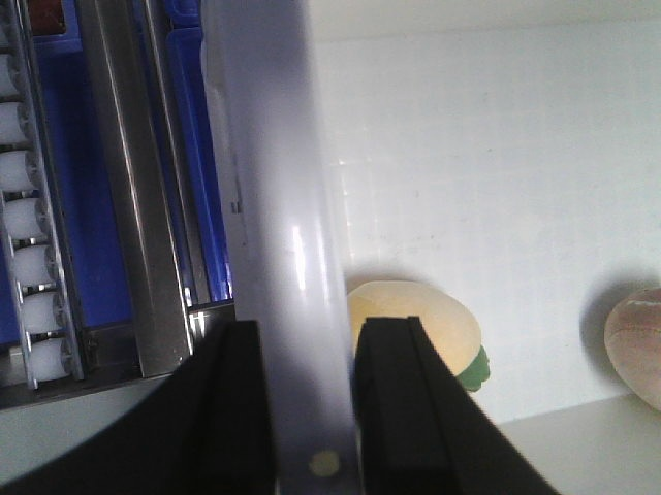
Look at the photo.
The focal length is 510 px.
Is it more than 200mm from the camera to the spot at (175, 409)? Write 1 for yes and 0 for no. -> 0
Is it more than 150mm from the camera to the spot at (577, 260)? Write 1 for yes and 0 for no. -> 1
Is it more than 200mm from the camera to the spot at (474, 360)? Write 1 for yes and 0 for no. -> 1
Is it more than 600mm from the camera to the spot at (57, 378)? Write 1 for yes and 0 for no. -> 0
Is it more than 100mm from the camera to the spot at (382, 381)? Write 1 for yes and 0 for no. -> 0
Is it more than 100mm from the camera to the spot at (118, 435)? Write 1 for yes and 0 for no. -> 0
